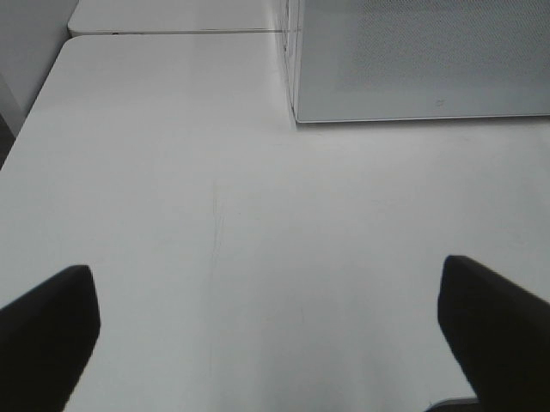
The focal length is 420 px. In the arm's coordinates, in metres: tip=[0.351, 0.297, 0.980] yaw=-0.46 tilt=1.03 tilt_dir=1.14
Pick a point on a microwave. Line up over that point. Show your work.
Microwave: at (365, 59)
Where the gripper would land: below the image
Error right in the image ≈ 0.100 m
Error up in the image ≈ 0.368 m
Image right, in the arm's axes = (cos(yaw), sin(yaw)) = (cos(-0.46), sin(-0.46)) = (0.896, -0.444)
Image up, in the arm's axes = (-sin(yaw), cos(yaw)) = (0.444, 0.896)
Move = error right × image right + error up × image up = 0.100 × (0.896, -0.444) + 0.368 × (0.444, 0.896) = (0.253, 0.285) m
Target = tip + move = (0.351, 0.297) + (0.253, 0.285) = (0.604, 0.582) m
Distance to move = √(0.253² + 0.285²) = 0.381 m
Lined up to begin with (within 0.02 m)? 0.381 ≥ 0.02, so no
